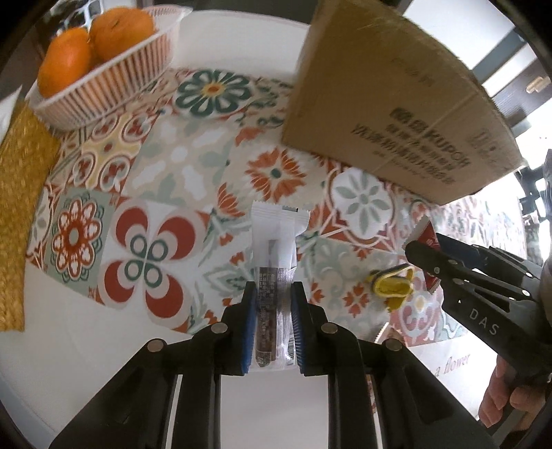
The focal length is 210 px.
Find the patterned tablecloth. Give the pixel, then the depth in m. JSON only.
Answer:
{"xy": [193, 162], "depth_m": 0.177}

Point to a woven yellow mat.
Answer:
(17, 214)

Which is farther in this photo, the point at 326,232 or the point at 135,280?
the point at 326,232

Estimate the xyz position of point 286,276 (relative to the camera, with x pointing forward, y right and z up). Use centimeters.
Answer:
(11.4, 0.7, -2.2)

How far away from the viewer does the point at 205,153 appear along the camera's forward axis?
18.1 cm

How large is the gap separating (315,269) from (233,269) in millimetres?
69

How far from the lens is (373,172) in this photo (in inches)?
7.97

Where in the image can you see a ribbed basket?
(114, 79)

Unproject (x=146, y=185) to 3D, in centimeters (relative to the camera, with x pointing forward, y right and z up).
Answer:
(16.5, -11.6, 4.5)

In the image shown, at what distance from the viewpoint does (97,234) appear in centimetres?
14.6

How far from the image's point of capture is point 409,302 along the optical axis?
18.9cm

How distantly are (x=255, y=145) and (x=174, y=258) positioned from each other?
0.416 feet

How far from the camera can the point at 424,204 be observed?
0.727 ft

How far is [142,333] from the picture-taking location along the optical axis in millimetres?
138

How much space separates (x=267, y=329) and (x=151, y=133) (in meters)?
0.21

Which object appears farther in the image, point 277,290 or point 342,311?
point 342,311

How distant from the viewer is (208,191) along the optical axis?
0.572 feet

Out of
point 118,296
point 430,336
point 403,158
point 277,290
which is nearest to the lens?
point 277,290

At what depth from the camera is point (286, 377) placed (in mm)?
152

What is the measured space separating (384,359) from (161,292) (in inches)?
6.23
